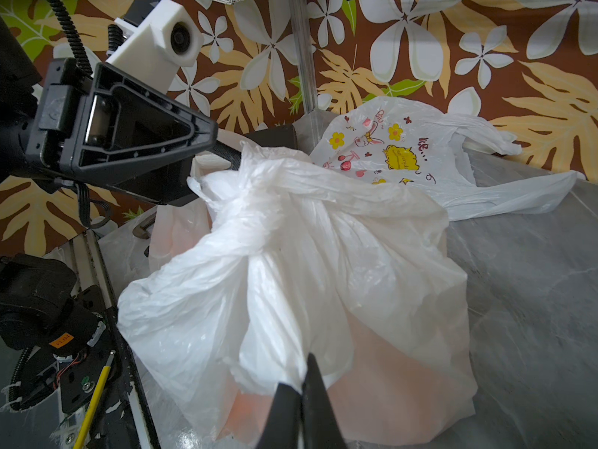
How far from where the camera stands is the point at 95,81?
14.6 cm

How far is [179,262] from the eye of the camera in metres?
0.113

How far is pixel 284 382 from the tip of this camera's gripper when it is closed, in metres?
0.021

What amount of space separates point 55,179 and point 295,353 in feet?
0.751

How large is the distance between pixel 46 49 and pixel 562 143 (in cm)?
93.6

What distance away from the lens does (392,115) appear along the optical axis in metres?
0.603

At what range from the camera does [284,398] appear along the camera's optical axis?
71mm

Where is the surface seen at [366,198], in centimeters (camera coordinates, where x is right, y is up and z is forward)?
(3.7, 1.3, 13.9)

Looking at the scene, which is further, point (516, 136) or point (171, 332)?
point (516, 136)

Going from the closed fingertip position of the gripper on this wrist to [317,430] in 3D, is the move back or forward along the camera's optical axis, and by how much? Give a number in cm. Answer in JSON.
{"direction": "back", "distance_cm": 3.5}

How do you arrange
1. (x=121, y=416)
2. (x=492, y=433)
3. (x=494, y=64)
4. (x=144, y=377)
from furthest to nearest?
(x=494, y=64), (x=144, y=377), (x=121, y=416), (x=492, y=433)

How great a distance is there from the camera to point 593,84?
1.288 feet

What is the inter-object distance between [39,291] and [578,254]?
0.707 m

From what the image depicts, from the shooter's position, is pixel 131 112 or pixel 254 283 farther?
pixel 131 112

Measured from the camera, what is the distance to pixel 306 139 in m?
0.711

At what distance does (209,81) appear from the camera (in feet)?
2.106

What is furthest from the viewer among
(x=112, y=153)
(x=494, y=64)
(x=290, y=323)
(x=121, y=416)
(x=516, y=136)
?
(x=516, y=136)

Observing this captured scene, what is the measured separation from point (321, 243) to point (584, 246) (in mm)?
456

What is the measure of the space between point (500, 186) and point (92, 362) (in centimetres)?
66.8

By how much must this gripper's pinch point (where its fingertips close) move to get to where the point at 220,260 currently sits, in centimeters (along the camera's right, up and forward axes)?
(-3.3, 3.6, 1.1)

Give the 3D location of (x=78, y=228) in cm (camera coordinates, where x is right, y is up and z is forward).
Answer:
(-52.0, -0.9, 59.0)

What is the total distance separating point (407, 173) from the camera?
50.8 centimetres

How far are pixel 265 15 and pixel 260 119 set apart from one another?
24.5 centimetres

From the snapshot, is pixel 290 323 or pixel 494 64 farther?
pixel 494 64

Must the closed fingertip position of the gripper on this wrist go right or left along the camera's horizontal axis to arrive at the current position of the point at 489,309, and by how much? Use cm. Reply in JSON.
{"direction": "right", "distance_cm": 24.2}

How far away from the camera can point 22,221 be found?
0.517 m

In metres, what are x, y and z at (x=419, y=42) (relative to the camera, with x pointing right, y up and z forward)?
(0.260, 0.365, 0.542)
